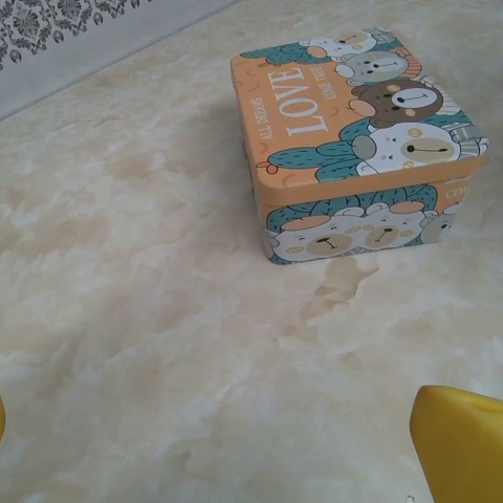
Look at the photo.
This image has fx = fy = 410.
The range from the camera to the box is 9.2 inches.
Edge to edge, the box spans 5.2 inches.
